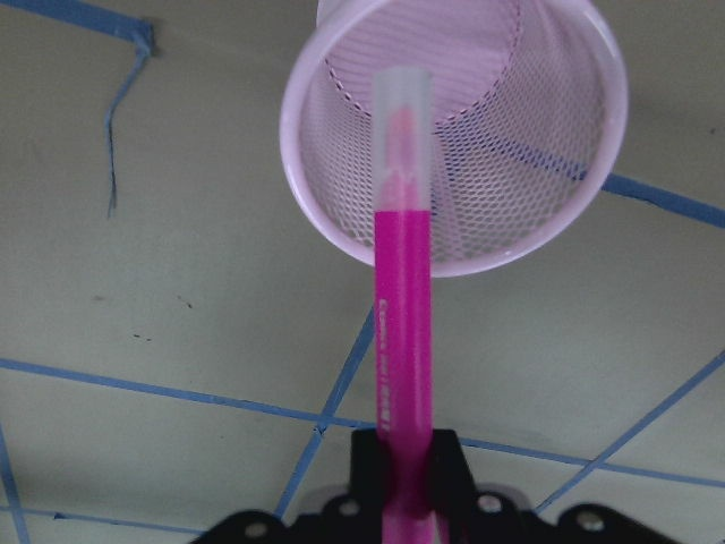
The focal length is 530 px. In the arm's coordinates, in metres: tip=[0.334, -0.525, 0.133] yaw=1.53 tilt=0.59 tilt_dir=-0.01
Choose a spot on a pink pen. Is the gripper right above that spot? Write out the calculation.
Pink pen: pixel (401, 96)
Going straight down, the gripper lands at: (380, 214)
Offset right in the picture ≈ 0.001 m
Offset up in the picture ≈ 0.094 m
Picture right, in the arm's axes = (cos(yaw), sin(yaw)) = (cos(1.53), sin(1.53)) = (0.041, 0.999)
Picture up, in the arm's axes = (-sin(yaw), cos(yaw)) = (-0.999, 0.041)
Move = offset right · picture right + offset up · picture up = 0.001 · (0.041, 0.999) + 0.094 · (-0.999, 0.041) = (-0.094, 0.005) m
Goal = tip + move = (0.334, -0.525) + (-0.094, 0.005) = (0.240, -0.520) m
Length of the move = √((-0.094)² + 0.005²) = 0.094 m
Lined up (within 0.02 m)? 0.094 ≥ 0.02, so no
